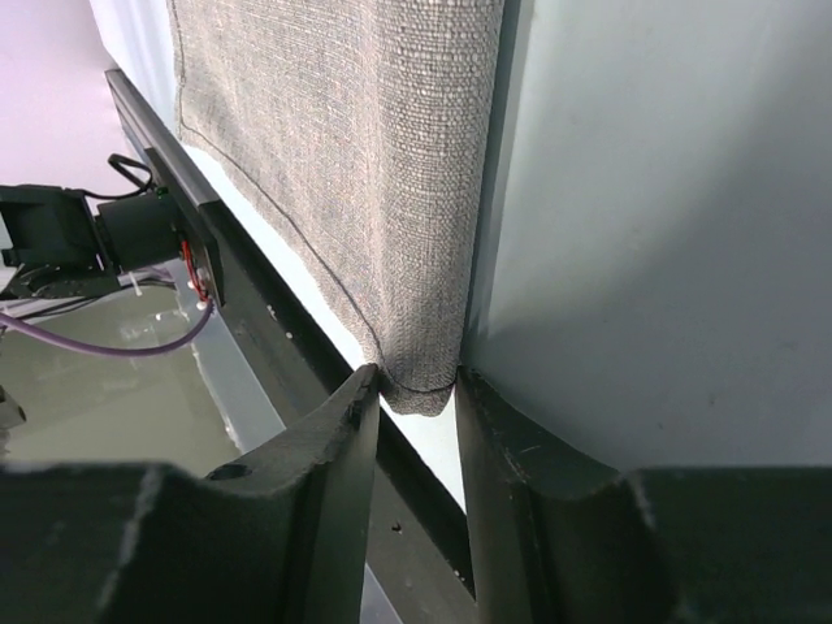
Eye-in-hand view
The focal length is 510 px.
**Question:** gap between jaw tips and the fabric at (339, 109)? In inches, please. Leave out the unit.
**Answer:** 3.1

